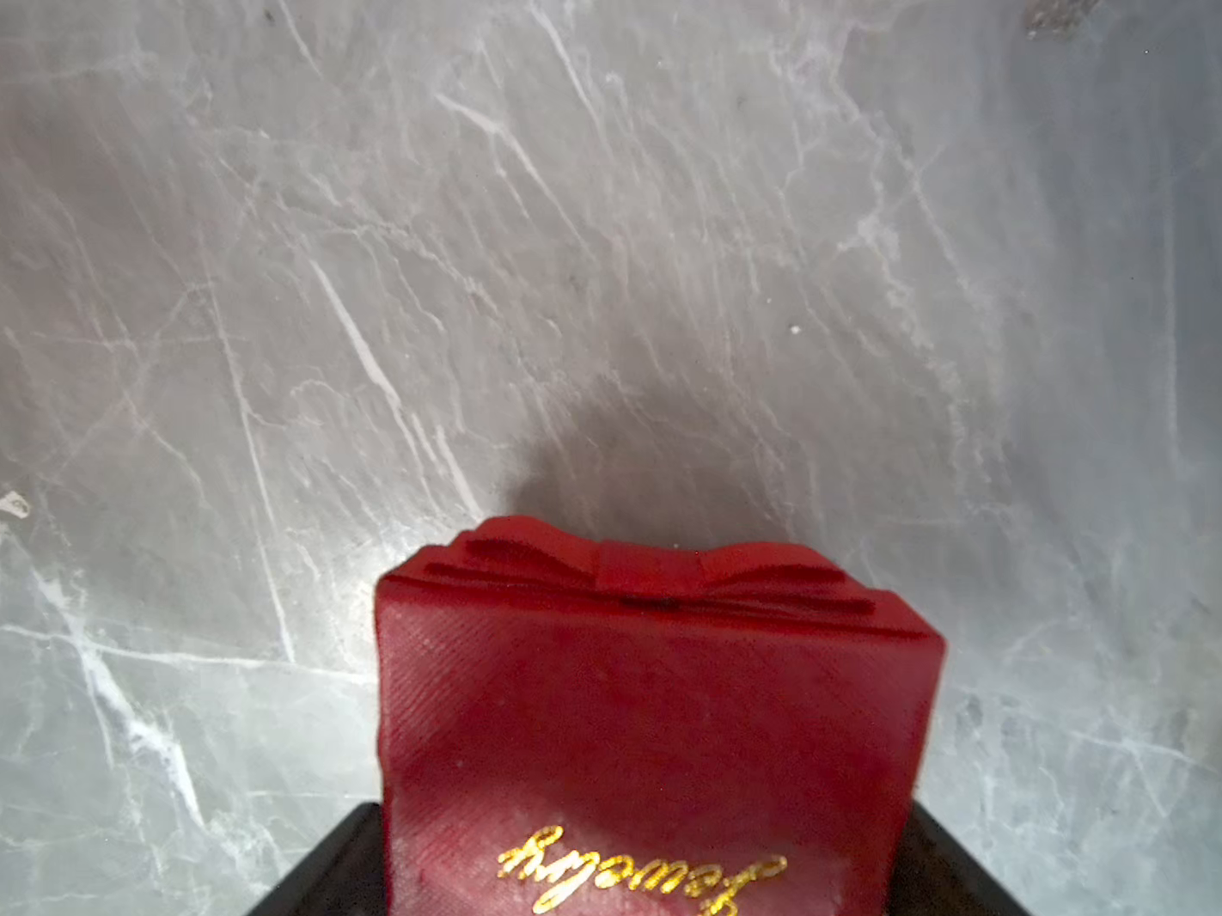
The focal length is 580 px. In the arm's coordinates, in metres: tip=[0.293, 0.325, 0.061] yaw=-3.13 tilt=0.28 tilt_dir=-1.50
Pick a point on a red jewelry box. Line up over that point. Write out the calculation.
Red jewelry box: pixel (651, 706)
Where the gripper would land: (639, 832)
Gap right in the image ≈ 0.001 m
Gap up in the image ≈ 0.025 m
Image right, in the arm's axes = (cos(yaw), sin(yaw)) = (cos(-3.13), sin(-3.13)) = (-1.000, -0.012)
Image up, in the arm's axes = (-sin(yaw), cos(yaw)) = (0.012, -1.000)
Move = gap right · image right + gap up · image up = 0.001 · (-1.000, -0.012) + 0.025 · (0.012, -1.000) = (-0.001, -0.025) m
Goal = tip + move = (0.293, 0.325) + (-0.001, -0.025) = (0.292, 0.300) m
Length of the move = √((-0.001)² + (-0.025)²) = 0.025 m
Lined up already (within 0.02 m)? 0.025 ≥ 0.02, so no
